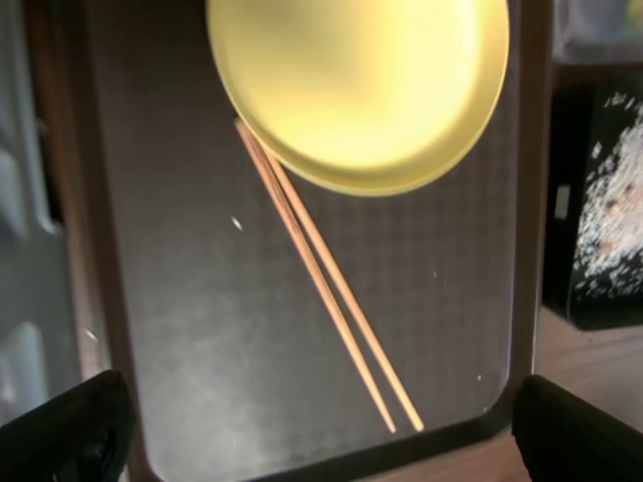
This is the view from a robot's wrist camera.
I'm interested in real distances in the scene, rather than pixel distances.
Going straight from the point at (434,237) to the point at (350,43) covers 14 centimeters.
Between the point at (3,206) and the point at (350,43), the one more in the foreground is the point at (3,206).
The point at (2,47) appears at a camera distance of 17 centimeters.
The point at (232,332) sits 27 centimeters from the camera.
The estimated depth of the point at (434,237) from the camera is 31 centimeters.
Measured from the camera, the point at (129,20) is 22 centimeters away.
